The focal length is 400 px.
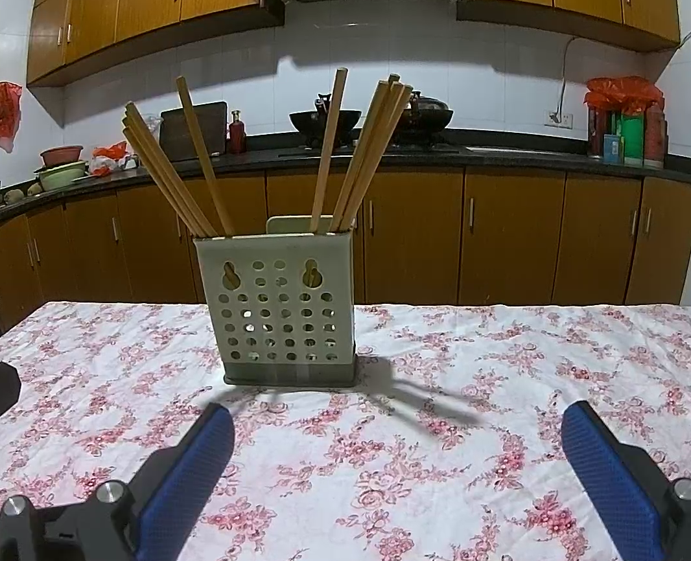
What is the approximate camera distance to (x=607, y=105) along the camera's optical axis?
156.3cm

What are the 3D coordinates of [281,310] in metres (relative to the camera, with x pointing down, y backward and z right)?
(0.025, -0.338, -0.055)

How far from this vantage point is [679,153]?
1407 mm

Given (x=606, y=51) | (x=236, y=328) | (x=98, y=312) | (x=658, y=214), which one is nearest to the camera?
(x=236, y=328)

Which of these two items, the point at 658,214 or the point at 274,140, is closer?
the point at 658,214

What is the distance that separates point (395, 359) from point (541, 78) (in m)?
2.00

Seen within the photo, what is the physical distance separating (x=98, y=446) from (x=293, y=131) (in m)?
1.94

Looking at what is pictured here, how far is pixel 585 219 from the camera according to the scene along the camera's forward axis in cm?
141.0

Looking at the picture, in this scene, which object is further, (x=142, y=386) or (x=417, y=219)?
(x=417, y=219)

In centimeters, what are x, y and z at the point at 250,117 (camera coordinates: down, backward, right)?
(-87.4, -198.6, -53.0)

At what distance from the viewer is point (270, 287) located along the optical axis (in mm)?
330

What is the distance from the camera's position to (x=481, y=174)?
4.641 ft

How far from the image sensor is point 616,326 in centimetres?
42.9

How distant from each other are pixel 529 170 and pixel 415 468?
1418 millimetres

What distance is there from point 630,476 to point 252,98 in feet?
7.29

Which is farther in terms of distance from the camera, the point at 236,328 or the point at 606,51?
the point at 606,51

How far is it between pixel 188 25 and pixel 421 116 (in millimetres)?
1255

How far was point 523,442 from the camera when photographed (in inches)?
10.50

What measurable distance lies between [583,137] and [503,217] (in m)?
0.92

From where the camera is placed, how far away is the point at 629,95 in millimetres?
1464

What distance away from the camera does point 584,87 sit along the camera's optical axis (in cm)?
169.2

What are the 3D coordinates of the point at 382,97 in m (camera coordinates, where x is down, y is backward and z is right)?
(-0.118, -0.237, 0.021)

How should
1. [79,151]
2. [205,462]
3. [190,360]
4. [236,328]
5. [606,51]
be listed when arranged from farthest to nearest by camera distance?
[79,151], [606,51], [190,360], [236,328], [205,462]
